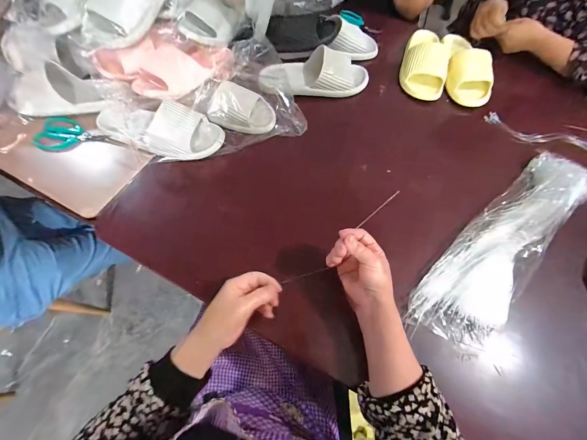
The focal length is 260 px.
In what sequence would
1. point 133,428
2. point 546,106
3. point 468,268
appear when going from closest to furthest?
point 133,428, point 468,268, point 546,106

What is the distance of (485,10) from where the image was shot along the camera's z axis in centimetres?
72.5

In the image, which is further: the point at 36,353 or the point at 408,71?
the point at 36,353

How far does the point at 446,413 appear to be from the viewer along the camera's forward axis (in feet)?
1.077

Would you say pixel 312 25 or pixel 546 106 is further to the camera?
pixel 546 106

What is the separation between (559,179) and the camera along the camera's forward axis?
0.515 m

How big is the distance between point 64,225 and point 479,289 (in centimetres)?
112.3

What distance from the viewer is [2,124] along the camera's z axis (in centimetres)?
56.3

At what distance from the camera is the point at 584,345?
1.567 feet

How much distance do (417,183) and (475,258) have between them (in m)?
0.174

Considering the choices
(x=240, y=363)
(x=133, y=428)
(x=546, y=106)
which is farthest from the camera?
(x=546, y=106)

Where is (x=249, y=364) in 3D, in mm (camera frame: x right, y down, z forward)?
(-98, 318, 572)

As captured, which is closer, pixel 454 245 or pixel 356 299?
pixel 356 299

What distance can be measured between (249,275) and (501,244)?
0.453m

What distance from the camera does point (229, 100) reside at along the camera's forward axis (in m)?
0.507

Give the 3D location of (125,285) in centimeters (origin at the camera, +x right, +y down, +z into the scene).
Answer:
(-75.5, 29.3, 116.1)

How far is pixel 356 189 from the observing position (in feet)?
1.919

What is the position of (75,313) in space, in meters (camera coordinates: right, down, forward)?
(-0.932, 0.400, 1.109)

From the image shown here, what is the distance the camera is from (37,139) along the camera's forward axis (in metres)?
0.543

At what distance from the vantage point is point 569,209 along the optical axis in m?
0.504

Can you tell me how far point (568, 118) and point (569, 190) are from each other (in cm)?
37.4

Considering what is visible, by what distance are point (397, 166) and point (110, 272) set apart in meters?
1.290

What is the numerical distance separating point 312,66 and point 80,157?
0.646m
